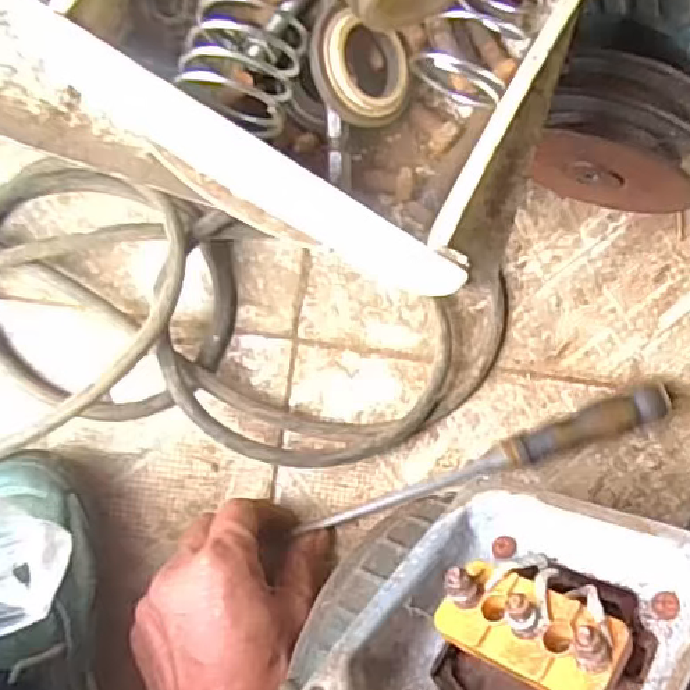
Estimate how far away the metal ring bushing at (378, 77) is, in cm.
22.5
